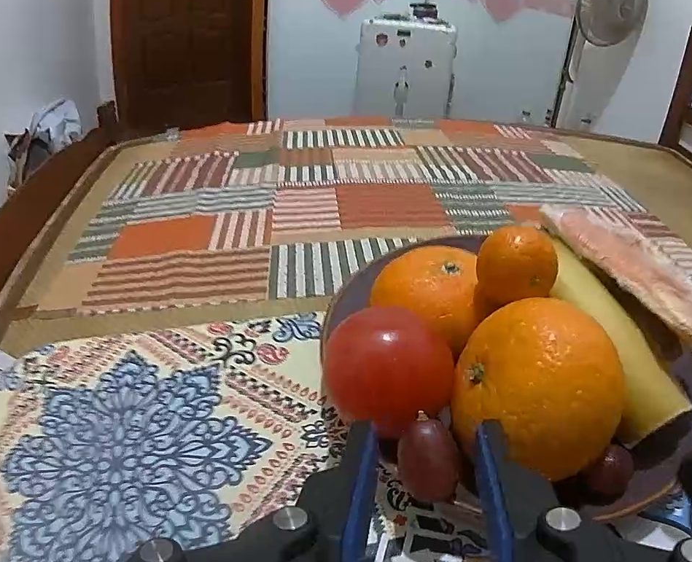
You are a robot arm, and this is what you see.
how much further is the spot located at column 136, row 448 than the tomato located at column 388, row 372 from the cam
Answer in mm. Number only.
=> 41
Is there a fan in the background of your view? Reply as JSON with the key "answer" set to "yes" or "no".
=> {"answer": "yes"}
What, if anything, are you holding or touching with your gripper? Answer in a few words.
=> Nothing clearly held; fingers are open
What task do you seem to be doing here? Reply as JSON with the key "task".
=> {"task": "picking up a dark red grape from a plate of food"}
